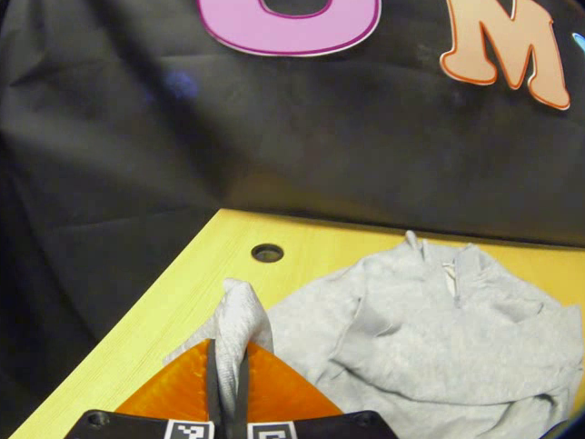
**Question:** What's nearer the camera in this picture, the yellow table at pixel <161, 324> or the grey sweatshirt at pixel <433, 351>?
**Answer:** The grey sweatshirt.

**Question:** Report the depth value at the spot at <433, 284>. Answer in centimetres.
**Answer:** 37.9 cm.

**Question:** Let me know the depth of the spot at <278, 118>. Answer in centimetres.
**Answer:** 43.7 cm.

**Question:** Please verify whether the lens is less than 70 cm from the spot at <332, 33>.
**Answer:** Yes.

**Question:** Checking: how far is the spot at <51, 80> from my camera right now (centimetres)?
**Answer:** 32.4 cm.

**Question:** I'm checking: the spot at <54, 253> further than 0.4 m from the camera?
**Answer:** Yes.

